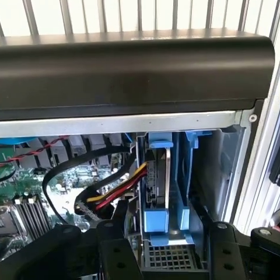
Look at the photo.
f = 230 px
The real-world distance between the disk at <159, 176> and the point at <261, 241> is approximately 3.7 inches.
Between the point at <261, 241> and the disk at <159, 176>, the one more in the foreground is the point at <261, 241>.
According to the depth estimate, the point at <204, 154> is 9.0 inches from the camera.
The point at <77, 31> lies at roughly 10.4 inches from the camera.
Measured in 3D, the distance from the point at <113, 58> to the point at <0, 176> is 11.9 inches.
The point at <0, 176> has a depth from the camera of 13.2 inches.
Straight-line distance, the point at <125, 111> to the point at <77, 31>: 7.2 inches.
